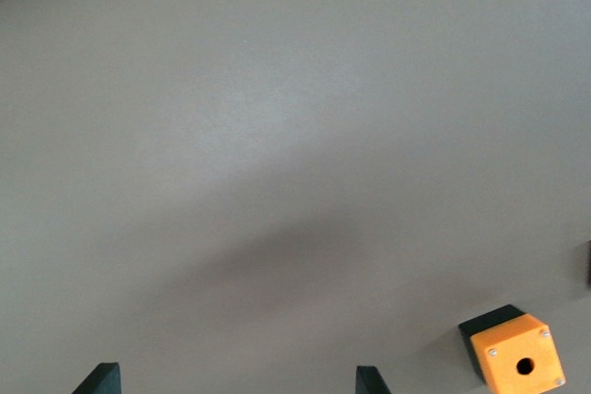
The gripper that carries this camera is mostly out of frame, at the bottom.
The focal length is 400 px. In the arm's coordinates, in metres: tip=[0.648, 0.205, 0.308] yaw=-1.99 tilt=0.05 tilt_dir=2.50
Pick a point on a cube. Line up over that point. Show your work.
Cube: pixel (524, 364)
Going straight down, the gripper lands at: (259, 238)
Offset right in the image ≈ 0.301 m
Offset up in the image ≈ -0.143 m
Image right, in the arm's axes = (cos(yaw), sin(yaw)) = (cos(-1.99), sin(-1.99)) = (-0.407, -0.913)
Image up, in the arm's axes = (-sin(yaw), cos(yaw)) = (0.913, -0.407)
Move = offset right × image right + offset up × image up = 0.301 × (-0.407, -0.913) + (-0.143) × (0.913, -0.407) = (-0.253, -0.217) m
Goal = tip + move = (0.648, 0.205) + (-0.253, -0.217) = (0.395, -0.012) m
Length of the move = √((-0.253)² + (-0.217)²) = 0.333 m
Lined up to begin with (within 0.02 m)? 0.333 ≥ 0.02, so no
